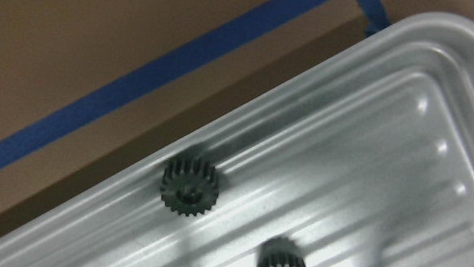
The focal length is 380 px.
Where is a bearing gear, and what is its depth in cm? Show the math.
Location: (190, 189)
Edge pixels: (160, 187), (217, 187)
Size in the image = 217 − 160 = 57 px
Real size ≈ 2.2 cm
Depth = focal length × real size / size in the image = 380 × 2.2 / 57 = 14.7 cm
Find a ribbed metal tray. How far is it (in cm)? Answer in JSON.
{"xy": [374, 159], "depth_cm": 15.5}
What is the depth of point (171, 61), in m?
0.151
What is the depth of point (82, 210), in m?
0.159
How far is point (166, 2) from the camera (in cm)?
14.7
